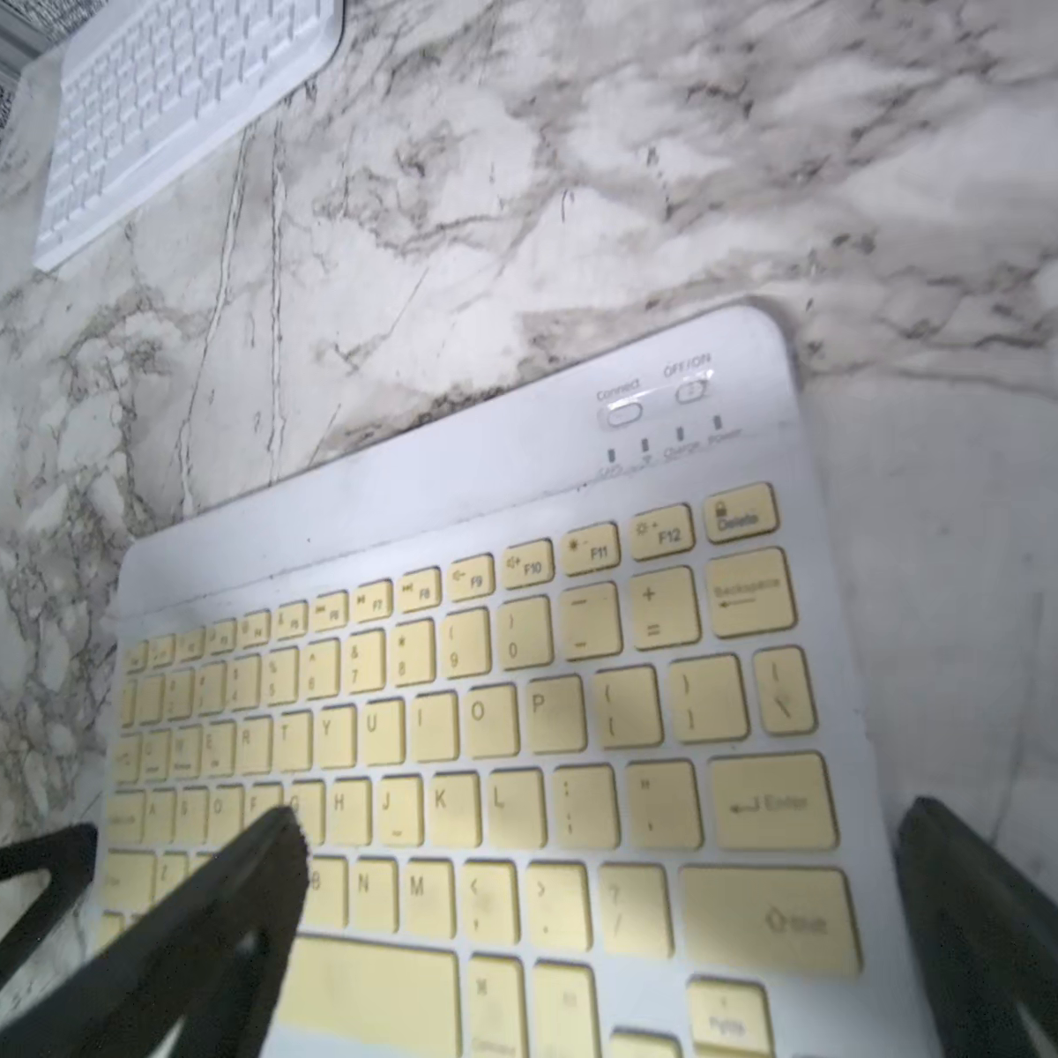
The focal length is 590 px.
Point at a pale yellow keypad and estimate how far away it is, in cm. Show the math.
Location: (659, 592)
Edge pixels: (629, 612), (697, 603)
Size in the image = √((697 - 629)² + (612 - 603)²) = 69 px
Physical size ≈ 1.4 cm
Distance = focal length · physical size / size in the image = 590 · 1.4 / 69 = 12.0 cm
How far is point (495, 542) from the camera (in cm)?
14.0
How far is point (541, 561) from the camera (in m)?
0.133
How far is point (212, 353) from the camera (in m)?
0.217
